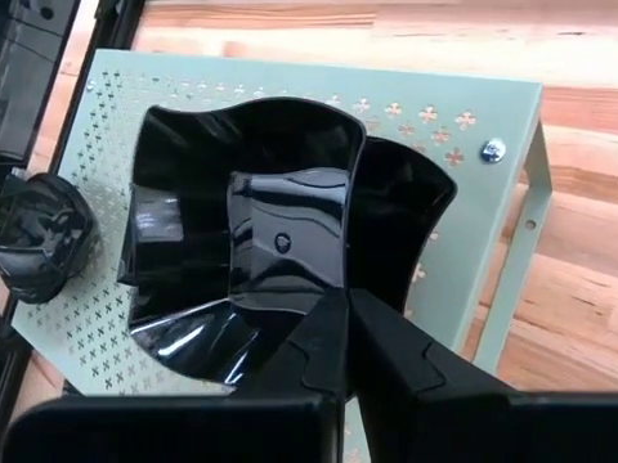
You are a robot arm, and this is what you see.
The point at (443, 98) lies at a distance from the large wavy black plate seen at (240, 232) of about 0.100 m.
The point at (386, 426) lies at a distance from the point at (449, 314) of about 0.096 m.
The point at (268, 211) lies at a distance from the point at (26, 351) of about 0.626 m.
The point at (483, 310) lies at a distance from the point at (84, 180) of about 0.303 m.
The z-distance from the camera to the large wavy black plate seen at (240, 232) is 0.150 m.
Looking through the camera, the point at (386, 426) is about 0.070 m away.
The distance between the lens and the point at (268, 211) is 0.143 m.
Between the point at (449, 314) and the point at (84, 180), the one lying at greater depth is the point at (84, 180).
